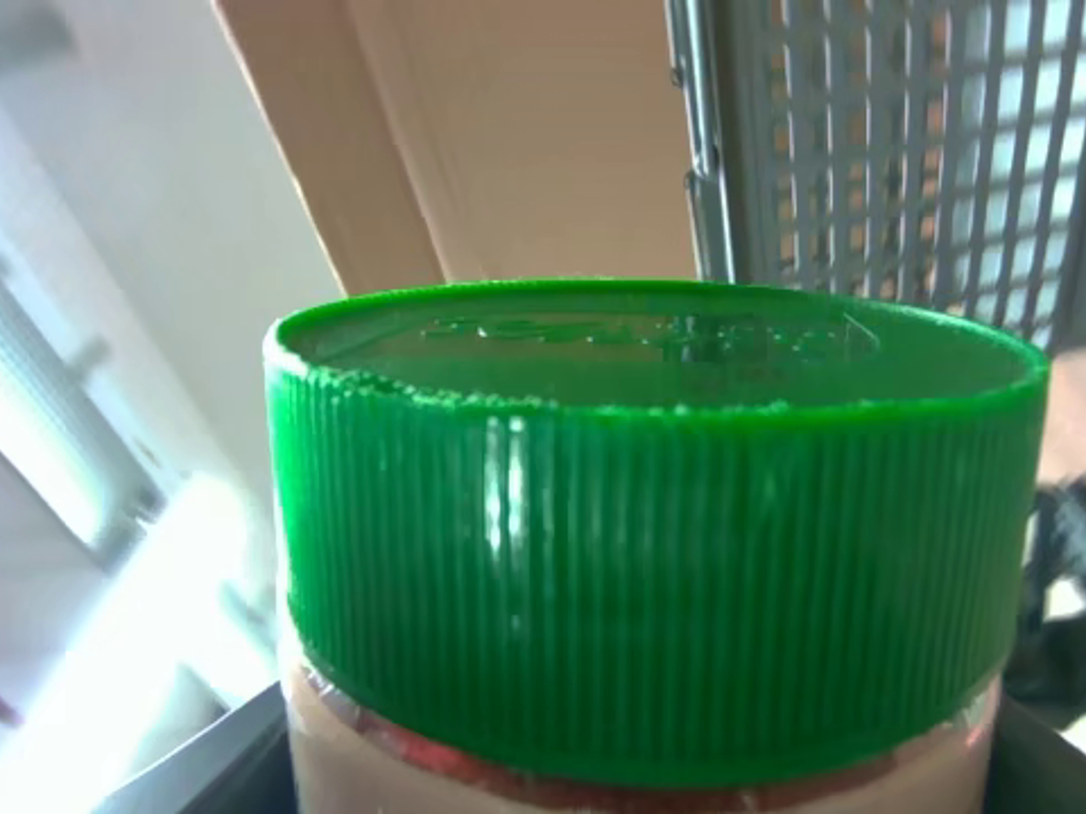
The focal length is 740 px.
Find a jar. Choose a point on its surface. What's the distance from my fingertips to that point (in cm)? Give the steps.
Where the fingertips would meet: at (636, 673), depth: about 9.5 cm
Jar: at (657, 494), depth: about 5.1 cm
Forward = object depth - fingertip depth = 5.1 - 9.5 = -4.4 cm
Right of the fingertips: about 0.2 cm
Down from the fingertips: about -2.9 cm
Straight-line distance = sqrt(forward^2 + right^2 + down^2) = sqrt((-4.4)^2 + 0.2^2 + (-2.9)^2) = 5.3 cm
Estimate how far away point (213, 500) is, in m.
2.958
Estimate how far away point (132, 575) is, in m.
2.477
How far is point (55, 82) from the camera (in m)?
2.195
